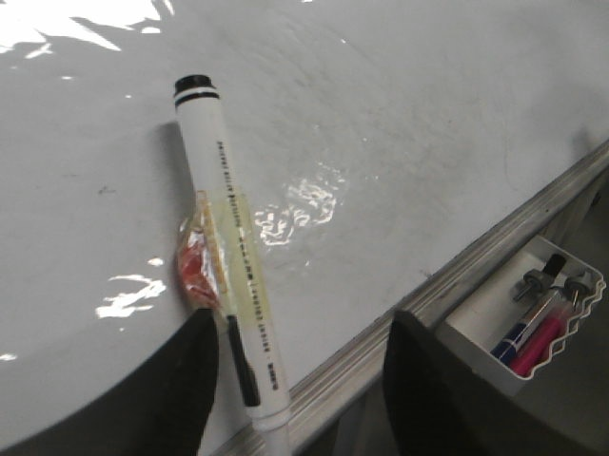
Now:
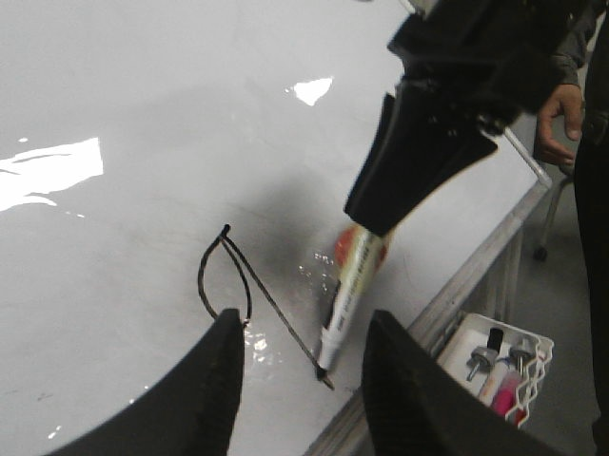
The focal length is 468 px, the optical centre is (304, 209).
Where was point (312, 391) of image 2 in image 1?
[384, 264]
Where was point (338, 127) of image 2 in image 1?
out of view
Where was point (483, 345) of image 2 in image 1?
[540, 269]
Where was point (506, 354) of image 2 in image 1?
[562, 284]
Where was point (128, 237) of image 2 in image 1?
[212, 35]
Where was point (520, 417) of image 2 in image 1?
[557, 349]
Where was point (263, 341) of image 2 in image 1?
[342, 197]
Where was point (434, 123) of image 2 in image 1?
moved
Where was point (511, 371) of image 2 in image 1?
[563, 302]
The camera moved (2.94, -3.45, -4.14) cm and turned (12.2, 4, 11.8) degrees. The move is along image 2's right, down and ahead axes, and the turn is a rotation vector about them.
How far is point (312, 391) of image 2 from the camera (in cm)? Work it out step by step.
Same point in image 1: (384, 264)
Lens distortion: small
With the camera's turn undone = (384, 264) rotated by (-12.2, -4, -11.8) degrees = (374, 352)
Shift in x = 374 - 312 = 62 px
Pixels from centre = 374 - 304 = 70 px
Depth = (focal length * move right - pixels from centre * move ahead) / shift = (468 * 2.94 - 70 * (-4.14)) / 62 = (1375.92 - (-289.8)) / 62 = 1665.72 / 62 = 26.9 cm
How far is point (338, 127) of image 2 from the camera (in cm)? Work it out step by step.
Same point in image 1: out of view, so can't triangulate
Estimated depth ≈ 40.0 cm
